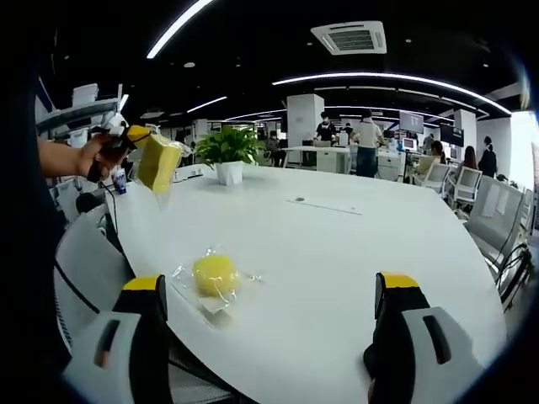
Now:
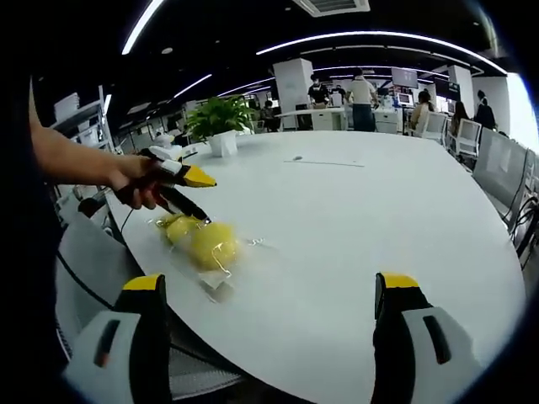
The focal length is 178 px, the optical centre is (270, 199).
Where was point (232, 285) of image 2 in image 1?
[230, 314]
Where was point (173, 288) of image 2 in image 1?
[173, 309]
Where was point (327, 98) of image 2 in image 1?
[334, 136]
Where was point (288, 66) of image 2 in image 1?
[301, 100]
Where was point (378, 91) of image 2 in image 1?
[384, 133]
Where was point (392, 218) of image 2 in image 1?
[381, 267]
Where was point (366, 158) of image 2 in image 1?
[365, 206]
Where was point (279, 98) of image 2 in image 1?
[287, 131]
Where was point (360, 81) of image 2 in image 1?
[368, 123]
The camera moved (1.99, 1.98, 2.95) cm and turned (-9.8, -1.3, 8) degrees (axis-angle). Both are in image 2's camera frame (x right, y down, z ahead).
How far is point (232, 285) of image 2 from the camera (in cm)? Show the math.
Match in image 1: (230, 314)
Lens distortion: too large to triangulate
Depth by eye ~ 23.1 cm
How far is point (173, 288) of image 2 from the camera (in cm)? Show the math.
Match in image 1: (173, 309)
Lens distortion: too large to triangulate
Depth by eye ~ 23.3 cm
